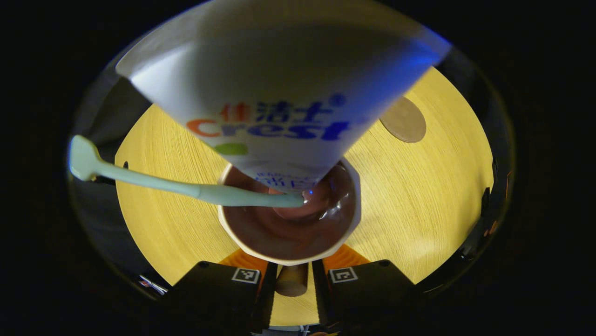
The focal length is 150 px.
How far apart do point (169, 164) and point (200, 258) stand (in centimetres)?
21.5

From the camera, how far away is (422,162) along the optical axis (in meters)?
0.182

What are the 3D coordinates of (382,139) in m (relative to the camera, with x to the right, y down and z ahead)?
(0.128, -0.056, 0.190)

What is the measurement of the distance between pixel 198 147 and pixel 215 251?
0.204 m

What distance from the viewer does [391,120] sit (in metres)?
0.197

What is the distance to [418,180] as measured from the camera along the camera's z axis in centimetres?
17.9

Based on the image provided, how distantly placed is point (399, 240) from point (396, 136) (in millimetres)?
188

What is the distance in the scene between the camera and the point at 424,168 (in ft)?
0.591

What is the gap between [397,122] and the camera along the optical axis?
0.196 m

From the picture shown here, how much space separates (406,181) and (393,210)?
0.053m

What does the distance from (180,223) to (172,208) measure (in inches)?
1.41

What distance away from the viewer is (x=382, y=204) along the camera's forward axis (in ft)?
0.595

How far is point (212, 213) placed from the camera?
0.647 ft

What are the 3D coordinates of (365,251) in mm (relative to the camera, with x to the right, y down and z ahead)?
(103, 131, 175)

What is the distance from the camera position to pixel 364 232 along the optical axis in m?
0.178

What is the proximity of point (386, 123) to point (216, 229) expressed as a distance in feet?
1.081

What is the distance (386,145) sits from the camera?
0.189 metres

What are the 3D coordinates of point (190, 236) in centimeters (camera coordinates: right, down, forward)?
(-19.2, 13.1, 19.4)
